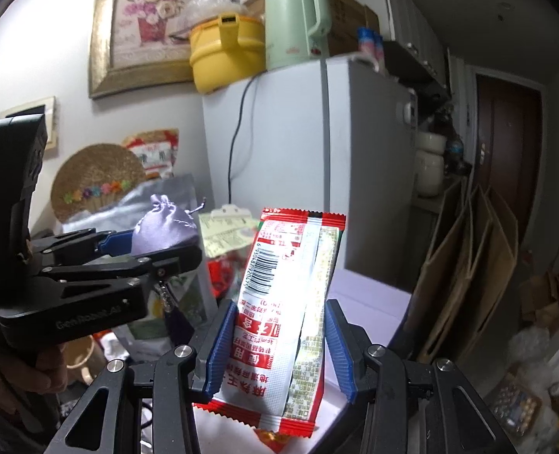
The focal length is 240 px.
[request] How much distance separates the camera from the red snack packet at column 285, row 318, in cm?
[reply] 11 cm.
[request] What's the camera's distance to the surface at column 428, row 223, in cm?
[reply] 91 cm.
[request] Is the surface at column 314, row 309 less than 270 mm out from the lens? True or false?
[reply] True.
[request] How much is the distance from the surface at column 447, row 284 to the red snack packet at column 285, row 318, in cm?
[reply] 58 cm.
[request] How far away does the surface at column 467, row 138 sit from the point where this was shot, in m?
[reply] 1.94 m.
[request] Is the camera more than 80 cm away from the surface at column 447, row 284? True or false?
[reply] False.
